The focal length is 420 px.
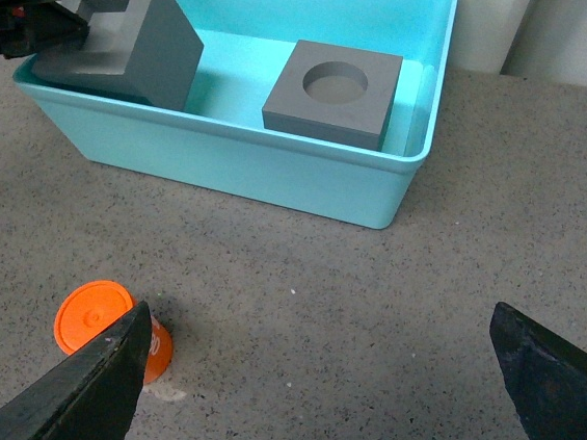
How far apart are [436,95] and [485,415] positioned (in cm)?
21.1

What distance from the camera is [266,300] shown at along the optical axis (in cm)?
31.3

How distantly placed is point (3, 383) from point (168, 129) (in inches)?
8.57

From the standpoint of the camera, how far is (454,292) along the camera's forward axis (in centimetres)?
31.1

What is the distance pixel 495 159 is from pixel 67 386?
15.33 inches

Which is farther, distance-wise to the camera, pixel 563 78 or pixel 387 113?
pixel 563 78

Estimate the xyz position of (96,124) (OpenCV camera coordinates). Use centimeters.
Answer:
(-15.9, -7.7, 32.6)

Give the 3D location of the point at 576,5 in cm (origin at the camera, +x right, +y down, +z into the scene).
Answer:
(26.5, -20.1, 39.5)

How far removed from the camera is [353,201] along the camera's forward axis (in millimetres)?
311

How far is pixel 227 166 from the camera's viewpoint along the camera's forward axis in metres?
0.324

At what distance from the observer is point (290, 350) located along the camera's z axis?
0.957 feet

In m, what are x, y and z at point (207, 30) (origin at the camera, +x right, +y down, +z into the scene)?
(-0.105, -0.230, 0.497)

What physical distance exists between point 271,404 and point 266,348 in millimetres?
37

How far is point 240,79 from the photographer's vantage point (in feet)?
1.469

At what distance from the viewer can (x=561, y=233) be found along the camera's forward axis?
33.5 centimetres

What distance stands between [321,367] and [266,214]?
0.133 metres

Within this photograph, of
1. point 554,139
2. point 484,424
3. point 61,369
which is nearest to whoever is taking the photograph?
point 61,369

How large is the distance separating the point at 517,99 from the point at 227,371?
37.7 cm

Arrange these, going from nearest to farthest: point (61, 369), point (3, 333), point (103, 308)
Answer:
point (61, 369) → point (103, 308) → point (3, 333)

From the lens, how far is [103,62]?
1.000 ft

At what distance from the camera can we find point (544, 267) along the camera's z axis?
12.61 inches

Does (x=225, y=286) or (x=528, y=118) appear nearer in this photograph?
(x=225, y=286)

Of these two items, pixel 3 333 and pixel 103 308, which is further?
pixel 3 333
